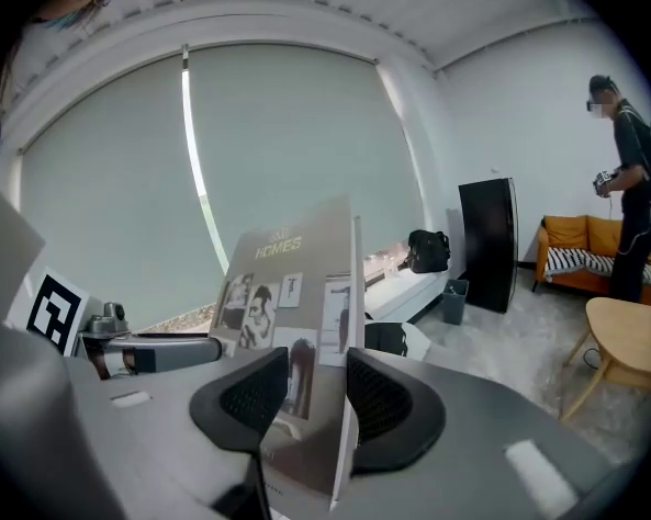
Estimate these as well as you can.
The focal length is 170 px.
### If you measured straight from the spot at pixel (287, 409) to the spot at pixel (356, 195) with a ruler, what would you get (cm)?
About 120.9cm

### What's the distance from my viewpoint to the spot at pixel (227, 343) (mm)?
About 135mm

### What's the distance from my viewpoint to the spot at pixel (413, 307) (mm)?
About 1231mm

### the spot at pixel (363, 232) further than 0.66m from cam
Yes

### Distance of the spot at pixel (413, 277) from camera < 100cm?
No

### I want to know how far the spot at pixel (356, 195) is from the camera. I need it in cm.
About 113.5cm

